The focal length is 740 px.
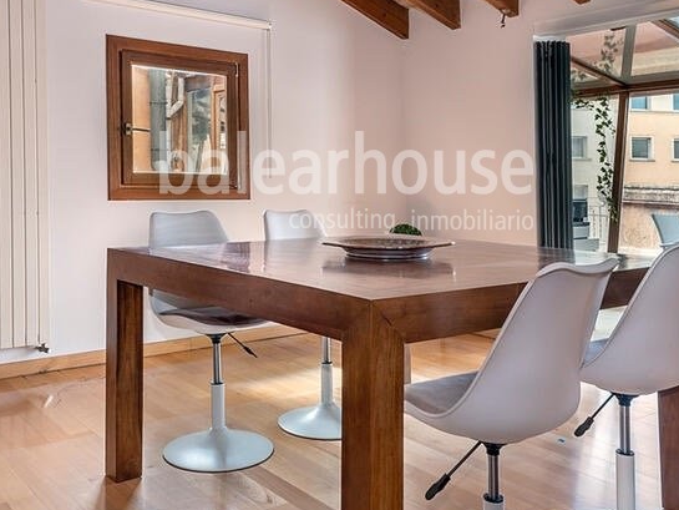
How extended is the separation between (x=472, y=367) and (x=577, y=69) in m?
3.21

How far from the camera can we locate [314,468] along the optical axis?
2.79 meters

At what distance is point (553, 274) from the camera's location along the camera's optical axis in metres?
1.54

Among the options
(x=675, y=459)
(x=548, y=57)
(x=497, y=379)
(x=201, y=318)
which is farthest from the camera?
(x=548, y=57)

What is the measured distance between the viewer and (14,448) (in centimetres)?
299

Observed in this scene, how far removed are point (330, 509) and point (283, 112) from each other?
10.1ft

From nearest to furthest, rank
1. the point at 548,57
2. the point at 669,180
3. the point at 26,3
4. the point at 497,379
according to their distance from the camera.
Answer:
the point at 497,379, the point at 26,3, the point at 548,57, the point at 669,180

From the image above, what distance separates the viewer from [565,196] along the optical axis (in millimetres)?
4674

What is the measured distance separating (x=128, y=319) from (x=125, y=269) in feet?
0.72

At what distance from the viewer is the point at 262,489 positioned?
2.60 metres

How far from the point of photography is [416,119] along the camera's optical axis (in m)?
5.50

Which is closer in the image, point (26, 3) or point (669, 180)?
point (26, 3)

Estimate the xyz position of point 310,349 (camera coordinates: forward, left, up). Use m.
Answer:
(4.68, 0.18, -0.57)

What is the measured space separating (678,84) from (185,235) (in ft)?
15.0

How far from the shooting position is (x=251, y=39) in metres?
4.76

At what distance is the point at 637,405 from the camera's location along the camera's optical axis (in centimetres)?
358

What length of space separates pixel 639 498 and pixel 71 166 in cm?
326

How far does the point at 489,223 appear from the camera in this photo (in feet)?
16.4

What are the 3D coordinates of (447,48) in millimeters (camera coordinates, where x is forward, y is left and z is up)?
(5207, -787, 1505)

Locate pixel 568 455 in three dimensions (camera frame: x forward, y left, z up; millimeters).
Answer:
(2916, -882, -758)

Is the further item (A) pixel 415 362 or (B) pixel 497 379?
(A) pixel 415 362

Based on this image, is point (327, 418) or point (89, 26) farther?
point (89, 26)

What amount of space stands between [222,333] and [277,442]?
0.50 metres
